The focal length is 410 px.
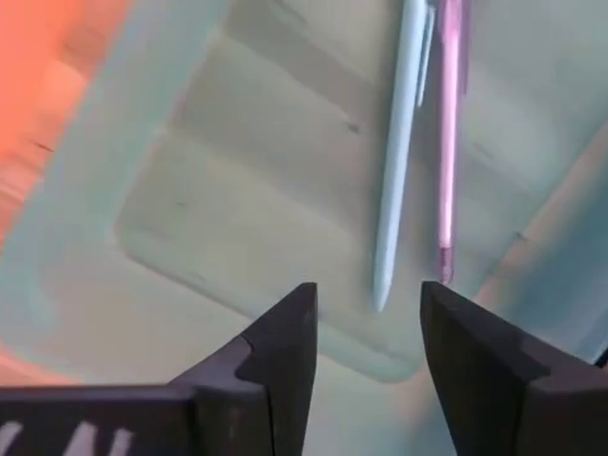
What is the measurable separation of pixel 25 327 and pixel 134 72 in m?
0.124

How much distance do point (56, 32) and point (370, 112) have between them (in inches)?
4.94

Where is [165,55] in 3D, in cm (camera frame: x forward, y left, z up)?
(16.6, 5.4, 6.8)

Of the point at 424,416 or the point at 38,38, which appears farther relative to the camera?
the point at 424,416

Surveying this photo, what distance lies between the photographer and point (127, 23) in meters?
0.162

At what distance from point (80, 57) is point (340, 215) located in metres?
0.122

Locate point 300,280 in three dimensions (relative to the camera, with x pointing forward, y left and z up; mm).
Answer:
(198, 1, -25)

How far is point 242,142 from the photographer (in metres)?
0.178

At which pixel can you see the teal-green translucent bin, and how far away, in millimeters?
[240, 190], 184 millimeters

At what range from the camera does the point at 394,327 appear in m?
0.210

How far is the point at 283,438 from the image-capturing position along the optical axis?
6.8 centimetres

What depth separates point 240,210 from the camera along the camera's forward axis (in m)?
0.186

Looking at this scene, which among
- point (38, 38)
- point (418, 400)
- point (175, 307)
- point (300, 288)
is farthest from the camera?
point (418, 400)

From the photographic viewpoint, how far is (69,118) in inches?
6.73

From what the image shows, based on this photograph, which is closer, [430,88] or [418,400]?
[430,88]

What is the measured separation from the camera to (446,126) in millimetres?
176

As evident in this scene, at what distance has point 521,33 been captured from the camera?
0.562ft

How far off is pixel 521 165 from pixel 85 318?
0.709ft
